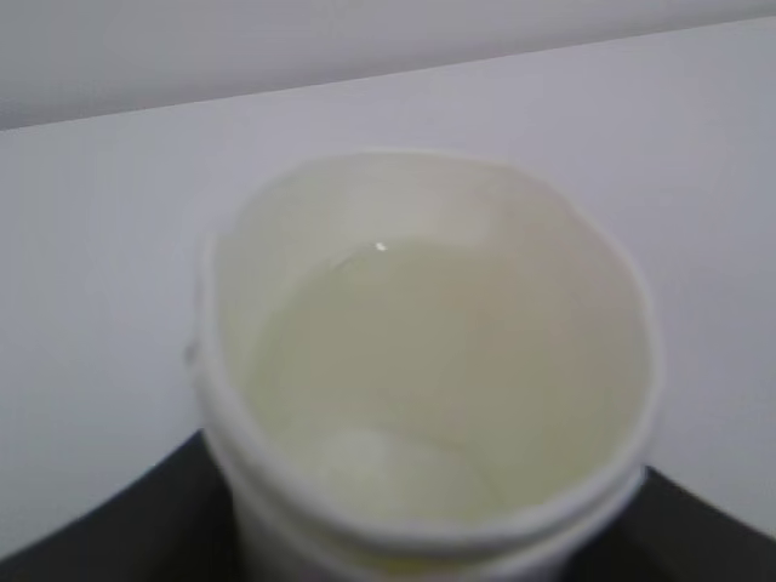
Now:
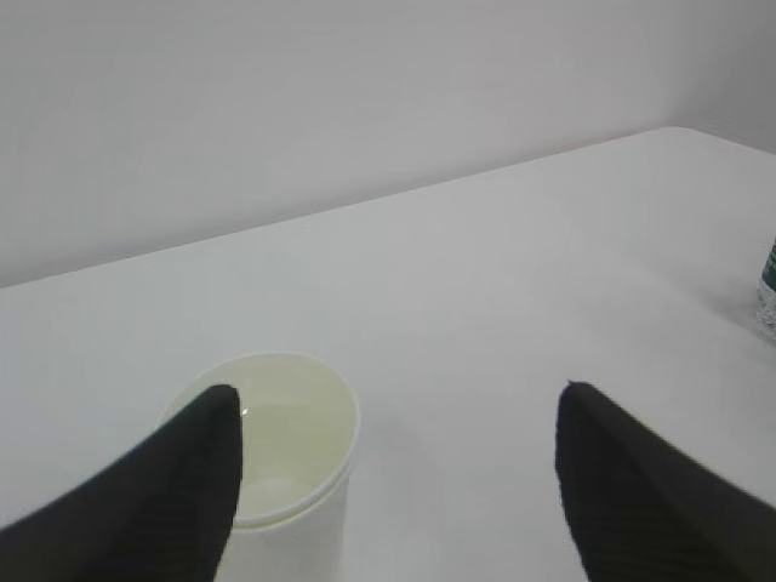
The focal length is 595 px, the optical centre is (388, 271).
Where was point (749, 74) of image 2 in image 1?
out of view
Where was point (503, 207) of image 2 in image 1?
[732, 63]
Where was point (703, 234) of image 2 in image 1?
out of view
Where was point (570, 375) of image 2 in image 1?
out of view
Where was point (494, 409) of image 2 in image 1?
out of view
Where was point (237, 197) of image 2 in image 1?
[362, 25]
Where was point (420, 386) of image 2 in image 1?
[663, 285]
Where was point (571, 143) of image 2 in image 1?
out of view
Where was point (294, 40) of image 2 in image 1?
out of view
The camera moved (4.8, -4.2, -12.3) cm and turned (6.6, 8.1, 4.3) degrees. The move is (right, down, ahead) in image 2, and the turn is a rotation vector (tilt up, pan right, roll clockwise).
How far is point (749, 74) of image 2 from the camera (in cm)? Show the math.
In image 1: out of view, so can't triangulate
Depth ~ 79.8 cm
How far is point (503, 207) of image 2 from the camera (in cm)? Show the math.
In image 1: (732, 63)
Lens distortion: small
Corrected for the turn = (732, 63) rotated by (-6.6, -8.1, -4.3) degrees = (606, 128)
Disparity in x = 606 - 503 = 103 px
Pixels from centre = 606 - 388 = 218 px
Depth = (focal length * move right - pixels from centre * move ahead) / disparity = (595 * 4.8 - 218 * (-12.3)) / 103 = (2856 - (-2681.4)) / 103 = 5537.4 / 103 = 53.8 cm
